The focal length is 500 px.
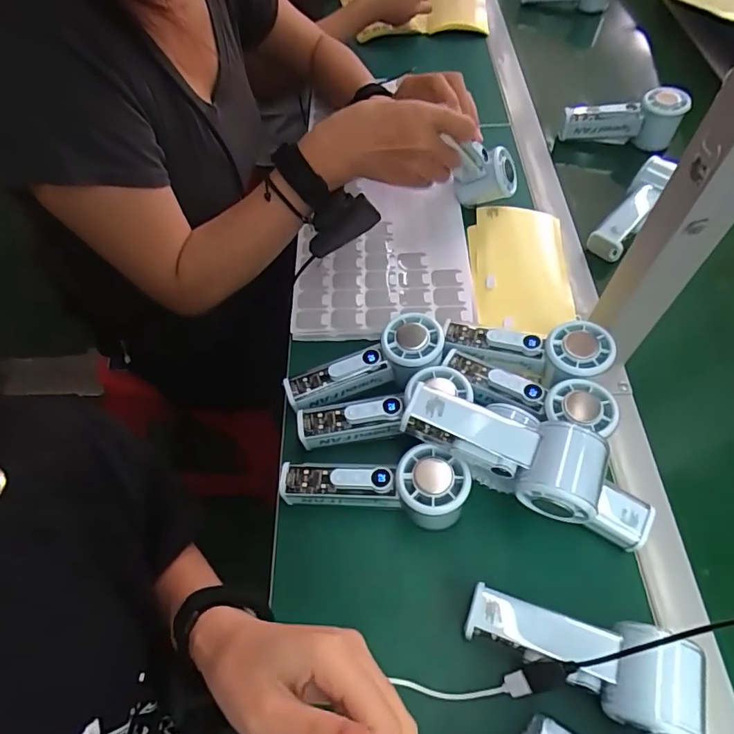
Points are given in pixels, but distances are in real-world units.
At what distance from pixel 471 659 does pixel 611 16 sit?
1100mm

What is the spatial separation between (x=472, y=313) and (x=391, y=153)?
0.614 feet

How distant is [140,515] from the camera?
1.014 ft

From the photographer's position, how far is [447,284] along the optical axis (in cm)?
55.7

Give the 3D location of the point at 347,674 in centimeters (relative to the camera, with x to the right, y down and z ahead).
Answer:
(-0.9, 14.3, 23.2)

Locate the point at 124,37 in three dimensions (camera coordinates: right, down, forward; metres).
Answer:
(-0.207, -0.282, 0.426)

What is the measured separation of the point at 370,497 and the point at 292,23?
67.0cm

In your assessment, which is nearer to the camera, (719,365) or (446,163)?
(446,163)

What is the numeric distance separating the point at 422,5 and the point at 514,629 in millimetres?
907

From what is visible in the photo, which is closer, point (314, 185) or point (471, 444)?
point (471, 444)

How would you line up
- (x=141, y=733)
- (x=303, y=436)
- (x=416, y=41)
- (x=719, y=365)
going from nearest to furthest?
(x=141, y=733) → (x=303, y=436) → (x=416, y=41) → (x=719, y=365)

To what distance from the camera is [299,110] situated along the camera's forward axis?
933 millimetres

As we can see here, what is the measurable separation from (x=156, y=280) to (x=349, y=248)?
0.216m

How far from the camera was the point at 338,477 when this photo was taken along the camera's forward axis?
0.405 m

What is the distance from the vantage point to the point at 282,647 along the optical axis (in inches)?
9.75

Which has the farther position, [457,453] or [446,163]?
[446,163]

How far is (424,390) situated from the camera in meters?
0.389

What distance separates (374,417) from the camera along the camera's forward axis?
17.13 inches

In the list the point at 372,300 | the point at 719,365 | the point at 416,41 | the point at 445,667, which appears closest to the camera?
the point at 445,667

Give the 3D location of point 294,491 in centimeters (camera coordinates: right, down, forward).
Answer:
(-6.0, 10.3, 41.3)

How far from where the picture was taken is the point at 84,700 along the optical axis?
24.8cm

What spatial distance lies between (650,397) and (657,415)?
4.5 centimetres

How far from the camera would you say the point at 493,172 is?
58.0cm
